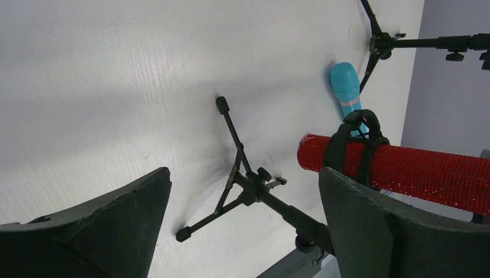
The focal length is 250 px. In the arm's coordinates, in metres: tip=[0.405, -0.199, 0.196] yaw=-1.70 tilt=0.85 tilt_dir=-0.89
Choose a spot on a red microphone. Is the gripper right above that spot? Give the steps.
Red microphone: pixel (443, 178)
Going straight down, the gripper lands at: (152, 122)
Error right in the picture ≈ 0.126 m
Error up in the picture ≈ -0.016 m
Picture right, in the arm's axes = (cos(yaw), sin(yaw)) = (cos(-1.70), sin(-1.70)) = (-0.129, -0.992)
Picture up, in the arm's axes = (-sin(yaw), cos(yaw)) = (0.992, -0.129)
Move = error right * picture right + error up * picture up = 0.126 * (-0.129, -0.992) + (-0.016) * (0.992, -0.129) = (-0.032, -0.123) m
New position = tip + move = (0.405, -0.199) + (-0.032, -0.123) = (0.373, -0.322) m
Distance to move = sqrt((-0.032)^2 + (-0.123)^2) = 0.127 m
Lined up (within 0.02 m)? 0.127 >= 0.02, so no
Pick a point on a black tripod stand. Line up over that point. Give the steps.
Black tripod stand: pixel (385, 43)
Going straight down, the gripper lands at: (152, 122)
Error right in the picture ≈ 0.413 m
Error up in the picture ≈ 0.098 m
Picture right, in the arm's axes = (cos(yaw), sin(yaw)) = (cos(-1.70), sin(-1.70)) = (-0.129, -0.992)
Picture up, in the arm's axes = (-sin(yaw), cos(yaw)) = (0.992, -0.129)
Move = error right * picture right + error up * picture up = 0.413 * (-0.129, -0.992) + 0.098 * (0.992, -0.129) = (0.044, -0.422) m
New position = tip + move = (0.405, -0.199) + (0.044, -0.422) = (0.449, -0.621) m
Distance to move = sqrt(0.044^2 + (-0.422)^2) = 0.424 m
Lined up already (within 0.02 m)? 0.424 >= 0.02, so no
